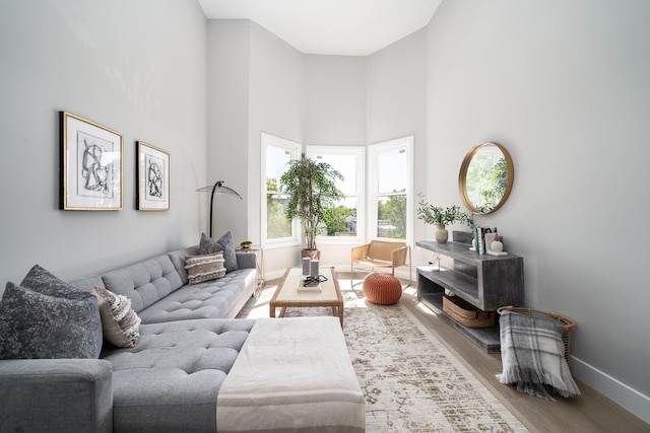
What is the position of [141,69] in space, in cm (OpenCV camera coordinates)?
(-183, -147, 272)

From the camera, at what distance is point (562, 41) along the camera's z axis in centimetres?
211

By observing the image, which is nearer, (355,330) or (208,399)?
(208,399)

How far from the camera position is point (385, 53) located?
488 centimetres

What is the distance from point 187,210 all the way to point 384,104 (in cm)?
370

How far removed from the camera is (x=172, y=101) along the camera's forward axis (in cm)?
331

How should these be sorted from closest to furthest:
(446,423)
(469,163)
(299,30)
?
(446,423) → (469,163) → (299,30)

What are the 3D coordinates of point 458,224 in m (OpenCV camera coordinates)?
(1.71, 0.10, 3.50)

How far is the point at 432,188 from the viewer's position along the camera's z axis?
4.21m

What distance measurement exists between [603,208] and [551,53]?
1320 mm

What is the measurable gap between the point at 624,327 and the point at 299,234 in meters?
4.17

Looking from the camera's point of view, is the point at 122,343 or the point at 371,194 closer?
the point at 122,343

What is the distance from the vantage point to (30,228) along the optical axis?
165 cm

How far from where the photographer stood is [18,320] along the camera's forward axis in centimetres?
113

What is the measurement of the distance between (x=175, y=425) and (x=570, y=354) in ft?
8.50

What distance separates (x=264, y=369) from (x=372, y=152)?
4376 mm

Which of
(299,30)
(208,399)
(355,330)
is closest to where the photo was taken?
(208,399)

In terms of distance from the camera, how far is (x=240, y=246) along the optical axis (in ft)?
13.4

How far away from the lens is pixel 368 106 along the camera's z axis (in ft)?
16.9

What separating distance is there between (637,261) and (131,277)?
343 centimetres

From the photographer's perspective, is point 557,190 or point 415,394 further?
point 557,190

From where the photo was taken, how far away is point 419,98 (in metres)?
4.39

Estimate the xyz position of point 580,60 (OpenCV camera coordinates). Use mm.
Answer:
(1843, -1128, 1965)
